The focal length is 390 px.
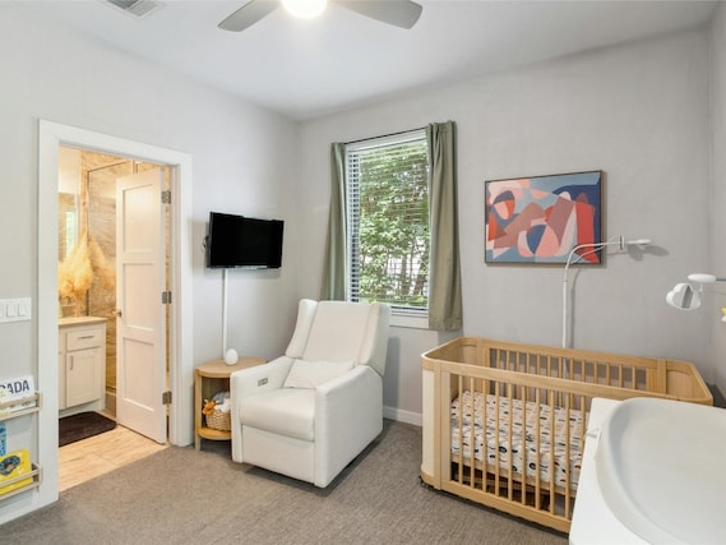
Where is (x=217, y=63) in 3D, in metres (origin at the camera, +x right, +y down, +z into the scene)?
(-0.98, -1.42, 2.67)

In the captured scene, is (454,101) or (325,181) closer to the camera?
(454,101)

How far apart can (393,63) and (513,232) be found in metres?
1.43

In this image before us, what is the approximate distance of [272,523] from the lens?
77.4 inches

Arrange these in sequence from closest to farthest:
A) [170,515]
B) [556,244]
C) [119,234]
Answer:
[170,515], [556,244], [119,234]

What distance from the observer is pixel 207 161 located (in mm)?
2989

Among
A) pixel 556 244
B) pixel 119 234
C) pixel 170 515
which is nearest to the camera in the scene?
pixel 170 515

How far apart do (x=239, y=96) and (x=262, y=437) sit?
8.54ft

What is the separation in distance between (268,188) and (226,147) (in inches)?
19.5

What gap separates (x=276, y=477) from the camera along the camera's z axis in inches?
94.6

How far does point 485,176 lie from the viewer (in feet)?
9.21

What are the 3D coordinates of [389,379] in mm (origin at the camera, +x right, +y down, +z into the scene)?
(234, 909, 3268)

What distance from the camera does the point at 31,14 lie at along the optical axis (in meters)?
2.13

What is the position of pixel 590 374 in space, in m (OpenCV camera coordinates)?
(1.47, 0.66, 2.42)

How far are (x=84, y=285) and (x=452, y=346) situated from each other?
3.46 m

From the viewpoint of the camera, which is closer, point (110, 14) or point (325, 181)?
point (110, 14)

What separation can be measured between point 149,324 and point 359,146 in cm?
223

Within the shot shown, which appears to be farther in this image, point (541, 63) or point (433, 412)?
point (541, 63)

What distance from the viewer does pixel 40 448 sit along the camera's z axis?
2.18 metres

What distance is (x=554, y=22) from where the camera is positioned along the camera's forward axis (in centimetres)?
214

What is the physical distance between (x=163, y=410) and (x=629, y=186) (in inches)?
138

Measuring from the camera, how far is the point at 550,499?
6.08 ft

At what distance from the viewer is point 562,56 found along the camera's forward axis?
2.49 meters
